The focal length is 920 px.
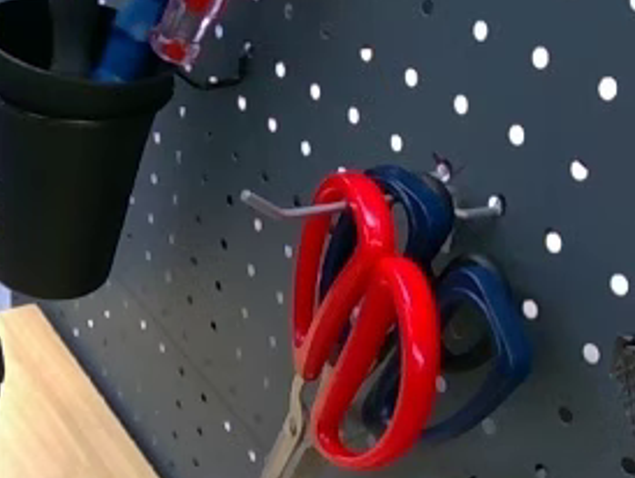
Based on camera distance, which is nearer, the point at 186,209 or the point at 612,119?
the point at 612,119

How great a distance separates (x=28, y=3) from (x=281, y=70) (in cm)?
11.2

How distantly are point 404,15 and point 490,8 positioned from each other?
0.036 meters

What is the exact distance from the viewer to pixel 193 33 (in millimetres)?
352

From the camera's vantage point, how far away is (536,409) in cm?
28.3

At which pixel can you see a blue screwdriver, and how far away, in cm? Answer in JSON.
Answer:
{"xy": [133, 17], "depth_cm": 34.9}

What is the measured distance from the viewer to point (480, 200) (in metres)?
0.286

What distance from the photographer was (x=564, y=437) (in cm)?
27.7

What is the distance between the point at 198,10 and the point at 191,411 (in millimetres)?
232

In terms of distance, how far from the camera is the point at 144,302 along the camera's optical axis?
516 millimetres

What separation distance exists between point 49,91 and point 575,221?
19.4 cm

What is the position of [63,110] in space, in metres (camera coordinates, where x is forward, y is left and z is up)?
(0.342, 0.097, 0.049)

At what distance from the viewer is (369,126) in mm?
322

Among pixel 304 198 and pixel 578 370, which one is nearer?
pixel 578 370

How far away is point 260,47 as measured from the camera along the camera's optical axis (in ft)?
1.213

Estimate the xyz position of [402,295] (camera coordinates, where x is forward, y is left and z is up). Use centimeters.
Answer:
(25.5, -2.3, -1.6)

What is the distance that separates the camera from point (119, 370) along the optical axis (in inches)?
22.43
